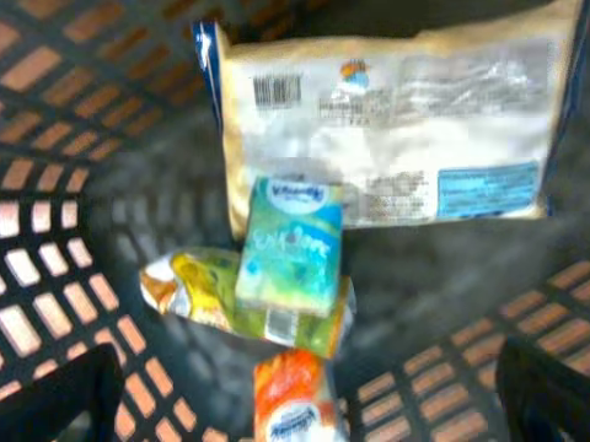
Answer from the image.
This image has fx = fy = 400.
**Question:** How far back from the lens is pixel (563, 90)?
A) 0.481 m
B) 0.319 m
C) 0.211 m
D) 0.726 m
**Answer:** C) 0.211 m

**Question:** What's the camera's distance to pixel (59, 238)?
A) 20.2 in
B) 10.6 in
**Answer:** B) 10.6 in

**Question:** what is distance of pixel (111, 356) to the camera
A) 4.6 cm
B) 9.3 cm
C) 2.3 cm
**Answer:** B) 9.3 cm

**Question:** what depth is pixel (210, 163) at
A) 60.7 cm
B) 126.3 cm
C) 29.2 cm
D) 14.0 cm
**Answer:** C) 29.2 cm

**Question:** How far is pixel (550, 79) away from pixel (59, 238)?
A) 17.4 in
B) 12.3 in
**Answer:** B) 12.3 in

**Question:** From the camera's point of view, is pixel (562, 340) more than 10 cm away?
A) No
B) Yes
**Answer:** B) Yes

